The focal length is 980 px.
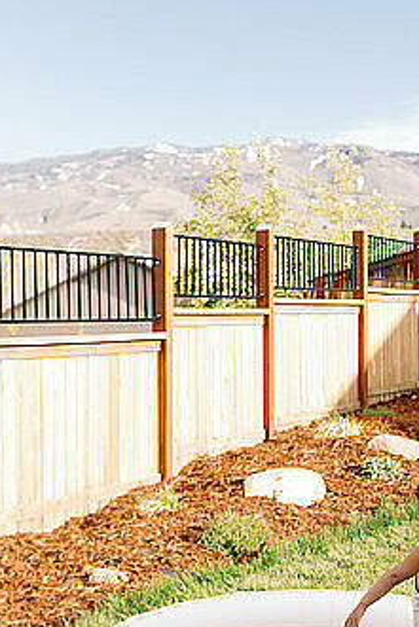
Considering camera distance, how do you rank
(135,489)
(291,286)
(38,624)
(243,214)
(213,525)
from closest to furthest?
(38,624), (213,525), (135,489), (291,286), (243,214)

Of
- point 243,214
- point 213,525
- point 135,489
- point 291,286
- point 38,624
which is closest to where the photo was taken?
point 38,624

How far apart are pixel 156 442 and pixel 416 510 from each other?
95.7 inches

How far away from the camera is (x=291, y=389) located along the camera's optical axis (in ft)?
35.9

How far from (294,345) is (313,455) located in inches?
78.9

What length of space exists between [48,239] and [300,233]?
1311cm

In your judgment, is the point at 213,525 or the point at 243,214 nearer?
the point at 213,525

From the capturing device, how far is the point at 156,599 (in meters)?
5.78

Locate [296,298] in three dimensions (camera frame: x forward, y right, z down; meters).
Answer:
(11.28, 1.01, -0.17)

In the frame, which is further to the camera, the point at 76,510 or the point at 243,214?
the point at 243,214

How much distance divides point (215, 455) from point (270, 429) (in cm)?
112

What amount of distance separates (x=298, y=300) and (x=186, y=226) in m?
24.1

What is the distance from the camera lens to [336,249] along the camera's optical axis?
12.2 m

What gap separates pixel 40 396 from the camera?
24.5ft

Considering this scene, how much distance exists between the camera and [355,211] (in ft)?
112

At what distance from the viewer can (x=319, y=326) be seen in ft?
37.8

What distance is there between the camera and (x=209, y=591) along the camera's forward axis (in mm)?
5946

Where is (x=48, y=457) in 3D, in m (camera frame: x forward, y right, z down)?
(7.53, -1.25, 1.12)

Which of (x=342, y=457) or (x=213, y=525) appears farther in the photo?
(x=342, y=457)

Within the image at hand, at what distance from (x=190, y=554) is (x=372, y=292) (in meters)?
6.77

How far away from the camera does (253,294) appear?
1046cm

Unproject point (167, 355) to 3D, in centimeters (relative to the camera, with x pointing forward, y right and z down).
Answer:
(875, -37, 37)

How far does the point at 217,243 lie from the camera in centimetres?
980
